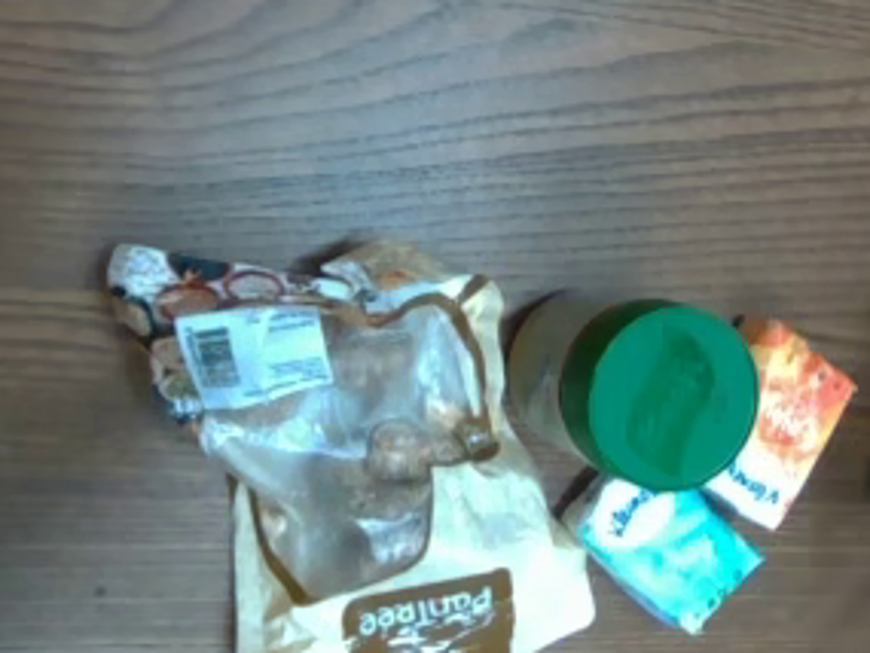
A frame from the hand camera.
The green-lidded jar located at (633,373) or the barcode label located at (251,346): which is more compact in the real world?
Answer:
The barcode label.
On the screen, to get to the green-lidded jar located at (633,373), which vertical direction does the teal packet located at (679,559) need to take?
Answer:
Up.
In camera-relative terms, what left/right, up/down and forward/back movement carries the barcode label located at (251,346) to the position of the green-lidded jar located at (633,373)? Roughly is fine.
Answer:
Right by 13 centimetres; down by 1 centimetre; back by 1 centimetre.
